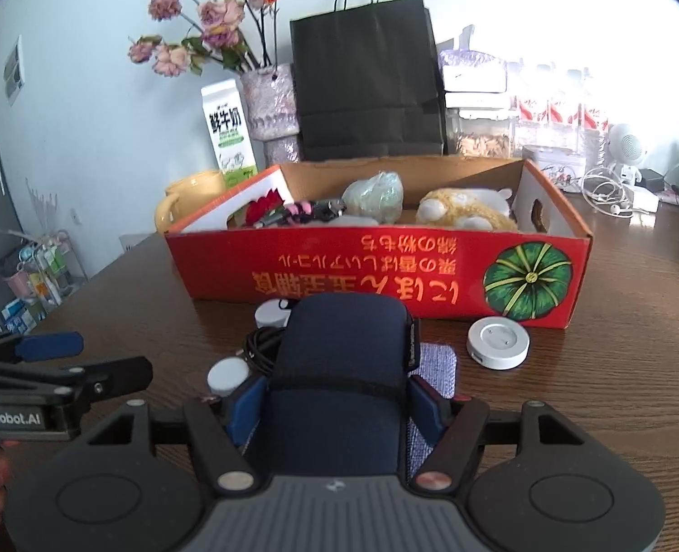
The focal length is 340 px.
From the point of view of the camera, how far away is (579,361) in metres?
0.172

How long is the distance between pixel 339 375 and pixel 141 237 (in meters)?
1.262

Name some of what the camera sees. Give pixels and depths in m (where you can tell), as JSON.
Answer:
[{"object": "cable", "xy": [259, 343]}, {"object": "red box", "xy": [381, 270], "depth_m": 0.220}, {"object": "white puck", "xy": [498, 341], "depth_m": 0.190}, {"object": "navy pouch", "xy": [340, 361], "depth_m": 0.128}]

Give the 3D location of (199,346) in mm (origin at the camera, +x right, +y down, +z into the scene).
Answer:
(-108, 54, 242)

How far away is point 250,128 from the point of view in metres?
0.613

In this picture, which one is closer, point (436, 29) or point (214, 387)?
point (214, 387)

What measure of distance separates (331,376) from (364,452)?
33mm

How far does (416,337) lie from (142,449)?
0.399 feet

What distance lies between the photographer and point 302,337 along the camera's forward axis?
14.3 cm

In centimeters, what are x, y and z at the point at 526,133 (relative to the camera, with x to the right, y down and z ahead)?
(32.7, -25.9, 49.1)

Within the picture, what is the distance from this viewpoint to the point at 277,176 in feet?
1.456

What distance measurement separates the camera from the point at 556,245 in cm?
17.0

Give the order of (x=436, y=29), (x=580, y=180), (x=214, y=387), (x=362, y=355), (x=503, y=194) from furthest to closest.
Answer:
(x=436, y=29), (x=580, y=180), (x=503, y=194), (x=214, y=387), (x=362, y=355)

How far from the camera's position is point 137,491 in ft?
0.143

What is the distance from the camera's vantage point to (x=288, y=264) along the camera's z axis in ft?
0.793

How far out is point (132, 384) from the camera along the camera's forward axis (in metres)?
0.141

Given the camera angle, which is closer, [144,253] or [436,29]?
[144,253]

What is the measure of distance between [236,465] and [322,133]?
610mm
